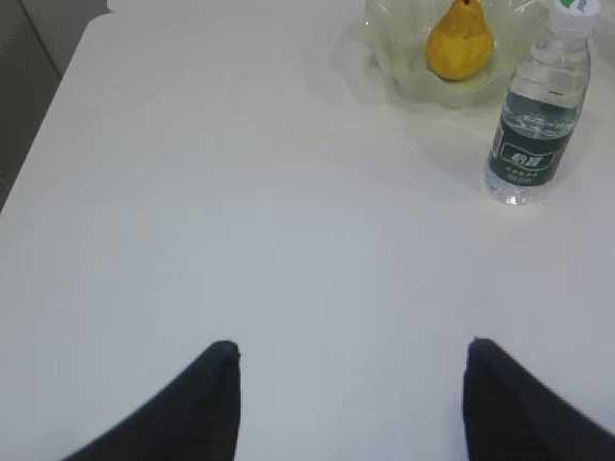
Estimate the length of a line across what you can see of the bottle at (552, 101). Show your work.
Real span: about 5.6 cm
Edges: (509, 89), (581, 110)
Span in pixels = sqrt((581 - 509)^2 + (110 - 89)^2) = 75 px
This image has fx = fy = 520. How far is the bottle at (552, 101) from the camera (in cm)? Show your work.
Depth = focal length * real span / span in pixels = 520 * 5.6 / 75 = 38.8 cm
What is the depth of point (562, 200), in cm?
48.6
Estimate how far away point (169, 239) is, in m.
0.463
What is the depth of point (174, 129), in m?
0.549
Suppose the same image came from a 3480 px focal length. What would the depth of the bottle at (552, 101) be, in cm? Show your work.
Depth = focal length * real span / span in pixels = 3480 * 5.6 / 75 = 259.8 cm
